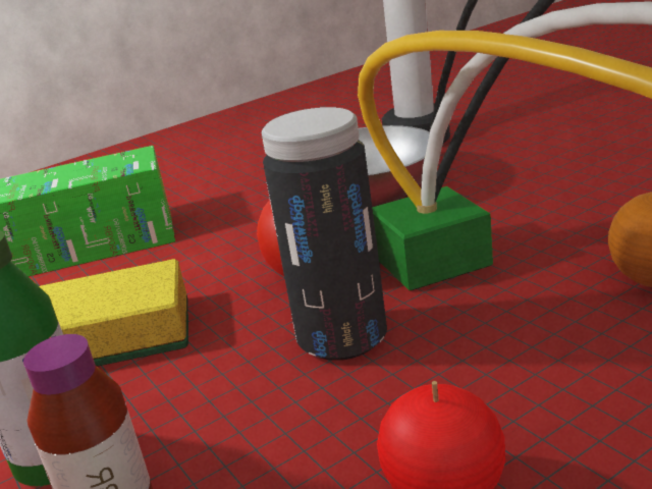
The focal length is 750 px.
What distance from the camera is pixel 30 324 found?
38.0 cm

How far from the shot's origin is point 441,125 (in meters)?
0.52

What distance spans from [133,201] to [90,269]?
73 millimetres

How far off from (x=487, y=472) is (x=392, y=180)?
1.137 feet

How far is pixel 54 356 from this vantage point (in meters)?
0.34

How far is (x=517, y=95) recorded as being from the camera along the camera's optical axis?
3.071ft

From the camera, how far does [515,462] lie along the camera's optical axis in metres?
0.39

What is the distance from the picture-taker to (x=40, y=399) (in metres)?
0.34

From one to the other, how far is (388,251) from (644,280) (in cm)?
17.4

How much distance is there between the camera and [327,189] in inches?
16.80

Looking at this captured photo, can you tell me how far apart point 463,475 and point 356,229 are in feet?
0.53

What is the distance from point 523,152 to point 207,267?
1.131ft

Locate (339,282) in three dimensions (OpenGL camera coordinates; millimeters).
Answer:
(8, -23, -453)

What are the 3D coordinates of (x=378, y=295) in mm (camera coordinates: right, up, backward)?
(33, -33, -477)

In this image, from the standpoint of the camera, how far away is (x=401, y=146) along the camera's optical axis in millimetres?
746

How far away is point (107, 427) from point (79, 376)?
0.03 meters

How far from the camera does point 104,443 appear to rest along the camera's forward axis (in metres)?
0.35

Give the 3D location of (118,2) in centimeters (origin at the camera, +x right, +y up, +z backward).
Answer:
(-26.7, 31.1, -95.2)
